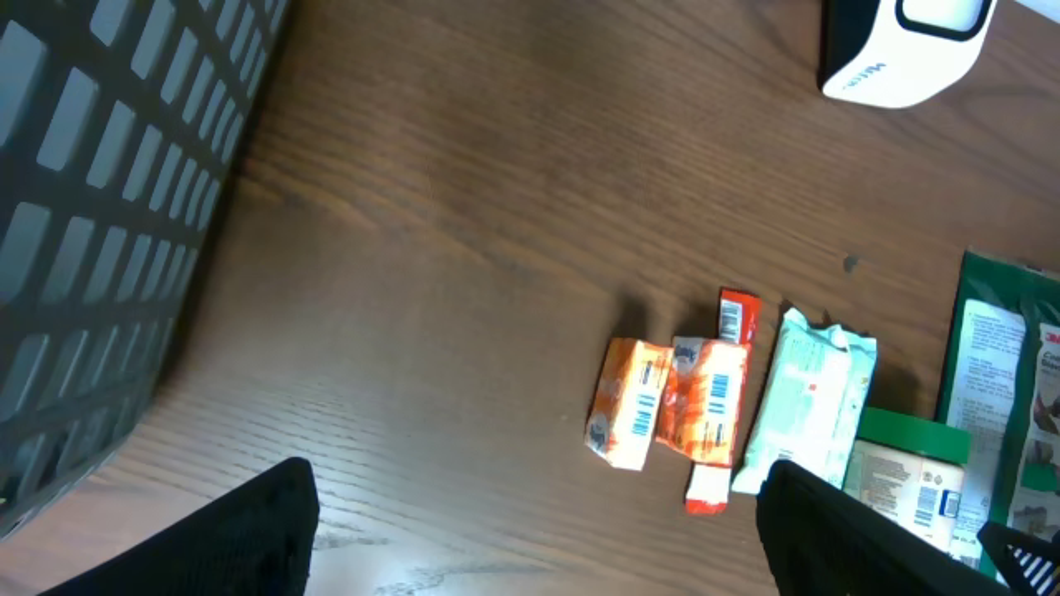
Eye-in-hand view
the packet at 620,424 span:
7 cm.
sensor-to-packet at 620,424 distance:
31 cm.
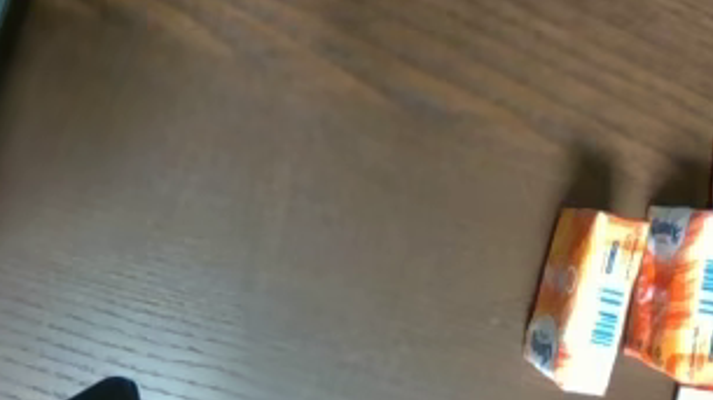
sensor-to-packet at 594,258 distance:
31 cm.
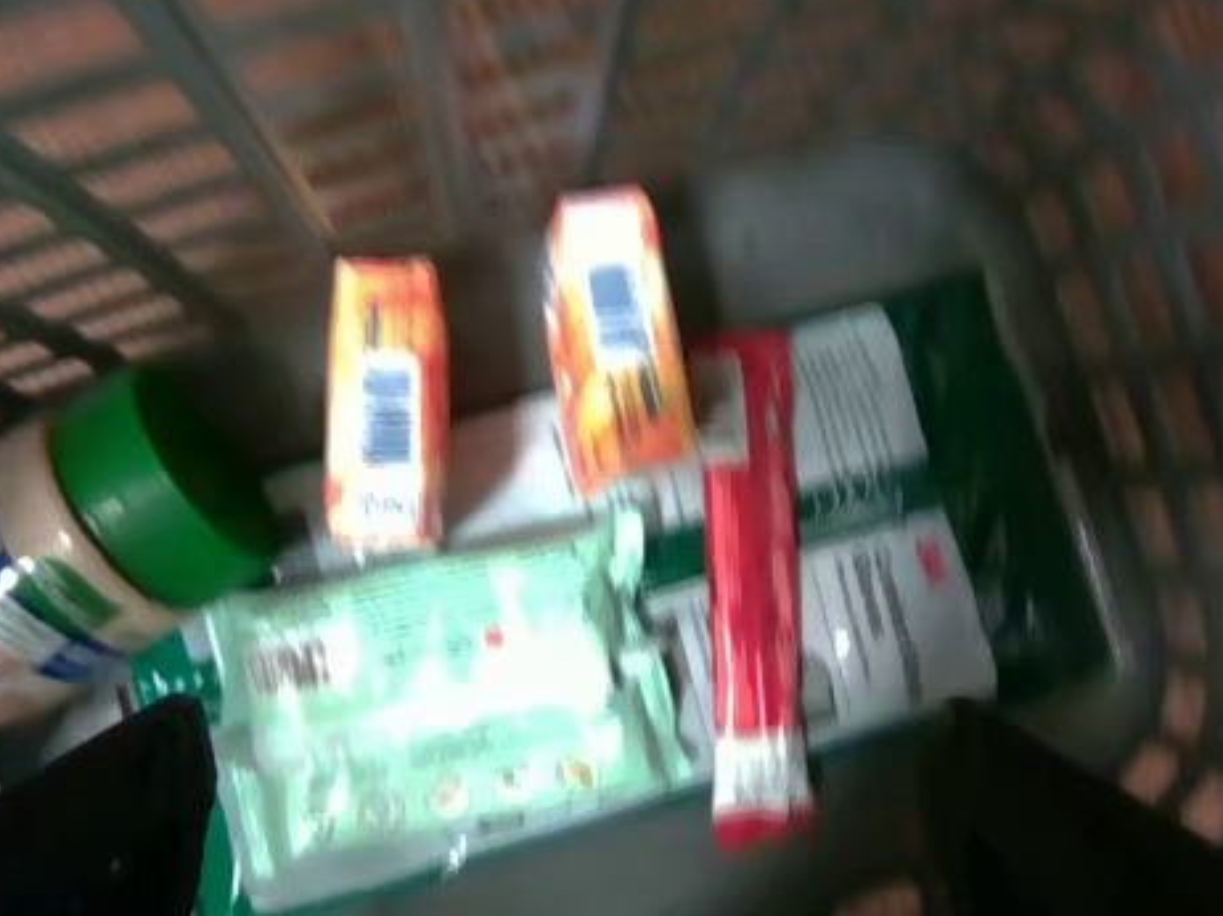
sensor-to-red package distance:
27 cm.
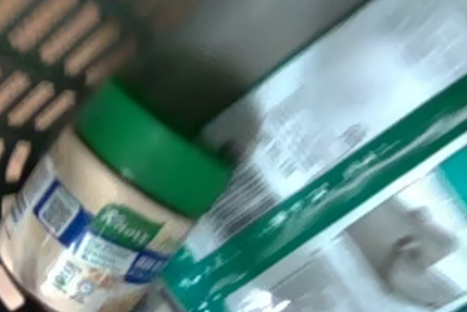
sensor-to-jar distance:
21 cm.
